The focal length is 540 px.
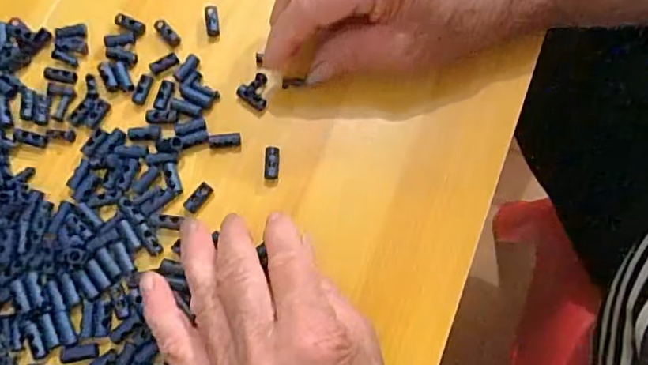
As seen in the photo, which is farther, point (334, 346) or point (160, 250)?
point (160, 250)

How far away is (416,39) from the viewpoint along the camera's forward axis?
0.290m

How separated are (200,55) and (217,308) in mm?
167

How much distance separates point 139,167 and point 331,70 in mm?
123

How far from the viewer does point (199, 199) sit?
0.998 ft

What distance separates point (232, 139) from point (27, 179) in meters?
0.121

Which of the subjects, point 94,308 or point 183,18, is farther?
point 183,18

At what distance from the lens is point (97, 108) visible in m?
0.324

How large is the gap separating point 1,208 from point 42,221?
0.024 meters

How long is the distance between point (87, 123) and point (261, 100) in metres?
0.104

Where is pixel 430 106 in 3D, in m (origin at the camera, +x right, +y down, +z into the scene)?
(0.064, -0.046, 0.326)

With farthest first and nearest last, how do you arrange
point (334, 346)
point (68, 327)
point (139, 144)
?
point (139, 144) > point (68, 327) > point (334, 346)

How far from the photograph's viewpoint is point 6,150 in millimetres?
315

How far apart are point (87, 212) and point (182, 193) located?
2.06 inches

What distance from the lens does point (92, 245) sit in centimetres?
29.7

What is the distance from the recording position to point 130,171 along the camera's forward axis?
0.311 metres

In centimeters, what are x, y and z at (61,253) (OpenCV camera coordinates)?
(-14.3, 3.9, 29.5)

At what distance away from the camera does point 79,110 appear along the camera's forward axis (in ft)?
1.062

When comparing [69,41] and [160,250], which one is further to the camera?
[69,41]

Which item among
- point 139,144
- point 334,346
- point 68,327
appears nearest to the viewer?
point 334,346

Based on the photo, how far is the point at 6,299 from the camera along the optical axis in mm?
288

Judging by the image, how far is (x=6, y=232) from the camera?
29.6cm

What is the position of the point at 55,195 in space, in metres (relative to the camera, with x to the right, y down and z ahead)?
(-0.152, 0.007, 0.308)
